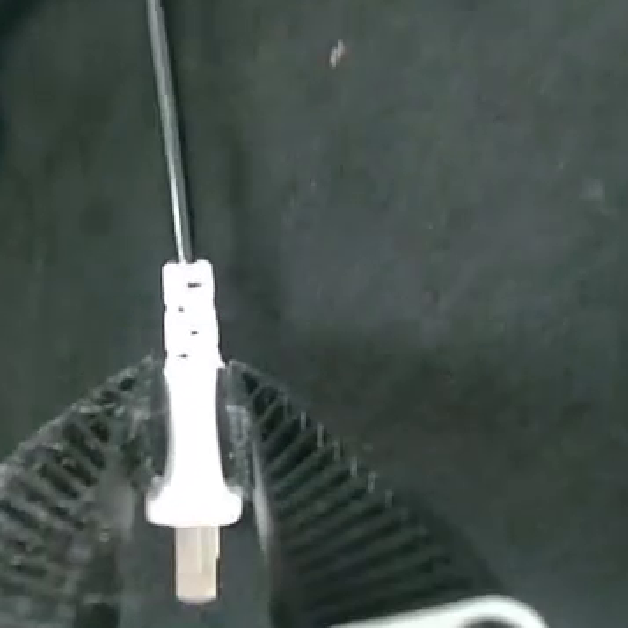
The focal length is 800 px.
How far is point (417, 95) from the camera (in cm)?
13.4
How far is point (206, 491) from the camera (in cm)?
12.2
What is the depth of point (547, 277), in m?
0.141
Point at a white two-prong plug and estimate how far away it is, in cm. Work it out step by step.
Position in the image: (192, 502)
Endpoints: (194, 262), (194, 602)
Size in pixels = 602 - 262 = 340 px
Actual size ~ 5.3 cm
Distance = focal length * actual size / size in pixels = 800 * 5.3 / 340 = 12.5 cm
